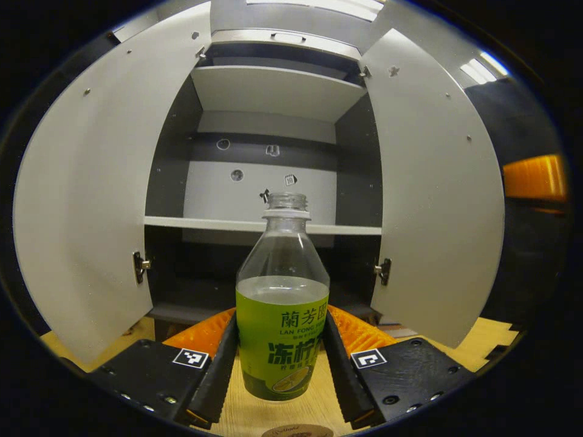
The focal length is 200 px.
How much farther into the scene does the spot at pixel column 197, row 113 lie than the spot at pixel column 384, row 287? No need to be exact. Spell it out.
Answer:
Fourteen centimetres
Where in the image can you see the cabinet?
Answer:
column 269, row 182
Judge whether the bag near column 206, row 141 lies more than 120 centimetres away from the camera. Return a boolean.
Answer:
Not in frame
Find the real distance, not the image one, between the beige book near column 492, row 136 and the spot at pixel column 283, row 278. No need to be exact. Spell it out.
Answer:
Not in this picture
